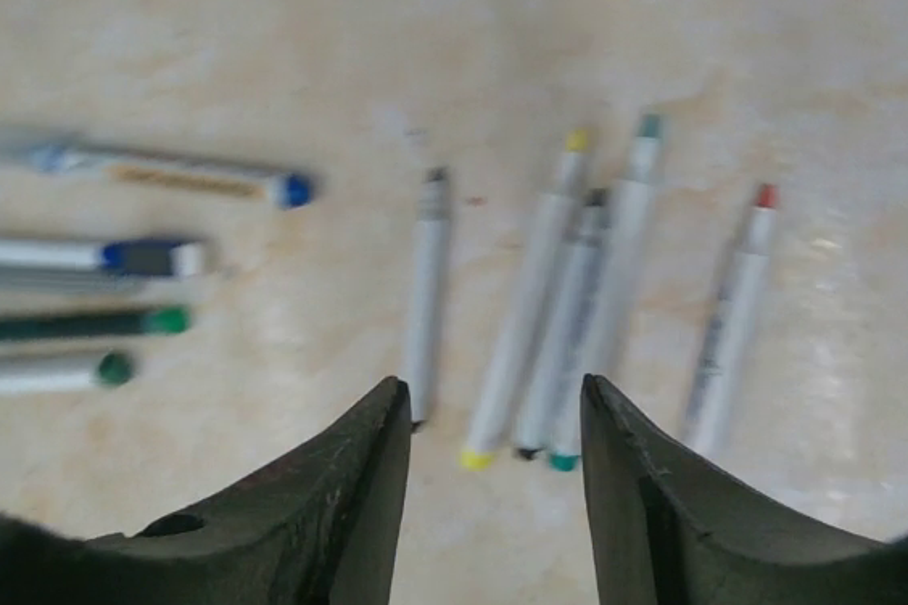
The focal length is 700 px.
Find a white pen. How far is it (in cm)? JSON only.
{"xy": [557, 201], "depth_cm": 21.0}
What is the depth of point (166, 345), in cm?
25.3
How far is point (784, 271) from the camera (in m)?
0.206
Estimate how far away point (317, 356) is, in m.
0.241
